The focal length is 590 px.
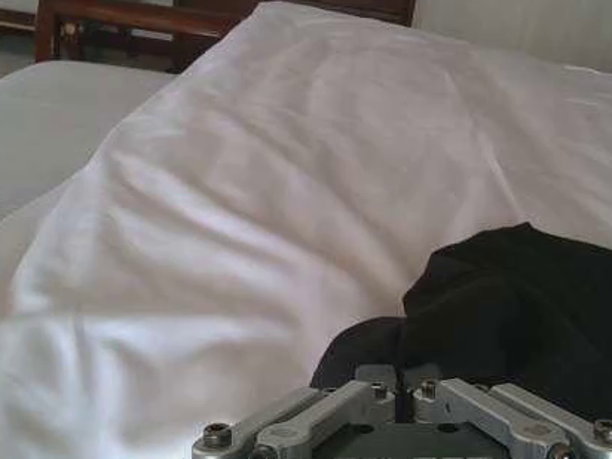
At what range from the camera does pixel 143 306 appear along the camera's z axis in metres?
0.345

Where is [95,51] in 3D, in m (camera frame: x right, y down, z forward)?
(-1.075, -0.918, 3.141)

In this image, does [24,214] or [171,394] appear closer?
[171,394]

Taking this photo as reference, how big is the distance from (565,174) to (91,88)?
1.002 m

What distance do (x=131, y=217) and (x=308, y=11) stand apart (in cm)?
112.4

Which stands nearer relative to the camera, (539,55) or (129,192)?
(129,192)

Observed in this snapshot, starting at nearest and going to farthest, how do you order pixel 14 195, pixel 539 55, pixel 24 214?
pixel 24 214 < pixel 14 195 < pixel 539 55

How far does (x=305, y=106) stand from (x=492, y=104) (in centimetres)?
29.6

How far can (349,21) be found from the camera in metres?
1.355

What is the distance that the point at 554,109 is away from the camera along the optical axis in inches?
35.14

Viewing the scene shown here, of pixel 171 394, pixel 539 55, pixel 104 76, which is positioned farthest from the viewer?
pixel 539 55

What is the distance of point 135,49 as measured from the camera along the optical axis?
3.228m

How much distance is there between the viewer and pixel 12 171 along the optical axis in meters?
0.891

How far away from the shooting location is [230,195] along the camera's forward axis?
1.555 feet

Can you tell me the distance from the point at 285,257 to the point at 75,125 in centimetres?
80.3

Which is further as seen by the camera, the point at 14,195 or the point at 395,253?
the point at 14,195

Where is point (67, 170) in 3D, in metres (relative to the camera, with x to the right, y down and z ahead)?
(-0.353, -0.088, 0.911)

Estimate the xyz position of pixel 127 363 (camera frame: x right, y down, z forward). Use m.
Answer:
(-0.092, 0.069, 0.310)

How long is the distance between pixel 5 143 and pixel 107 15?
0.619m

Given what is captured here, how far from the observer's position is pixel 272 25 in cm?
123.7

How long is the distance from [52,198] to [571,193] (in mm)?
508

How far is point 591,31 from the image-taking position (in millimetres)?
3249

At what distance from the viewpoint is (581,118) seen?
866 mm
